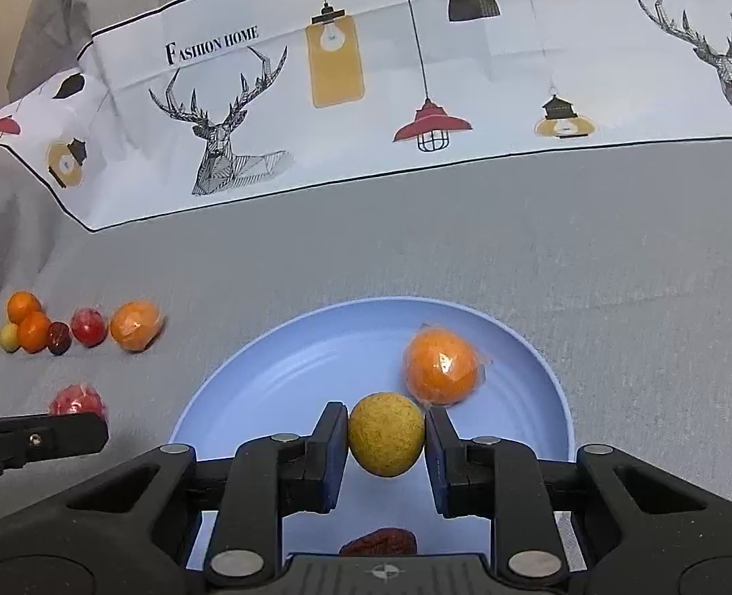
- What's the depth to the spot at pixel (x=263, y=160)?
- ~55.3 cm
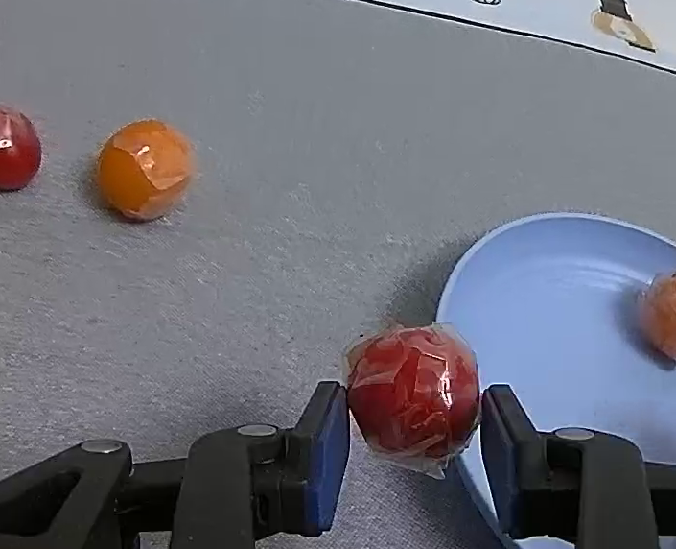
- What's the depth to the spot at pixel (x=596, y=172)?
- ~39.0 cm
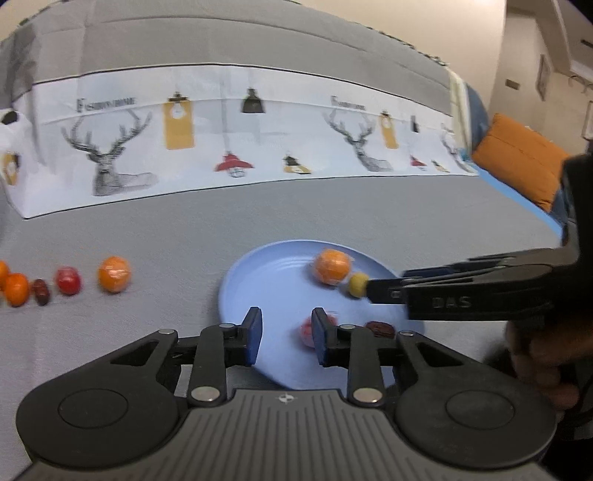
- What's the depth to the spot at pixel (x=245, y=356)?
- ~10.2 cm
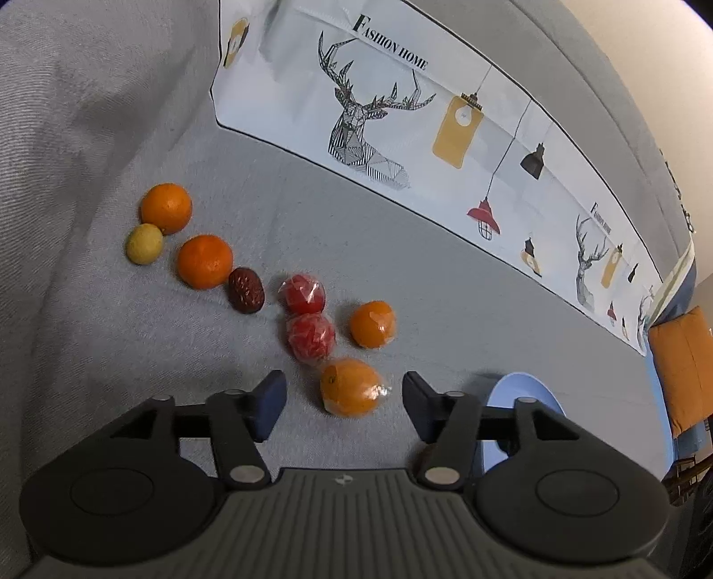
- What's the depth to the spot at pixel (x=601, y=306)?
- ~70.4 cm
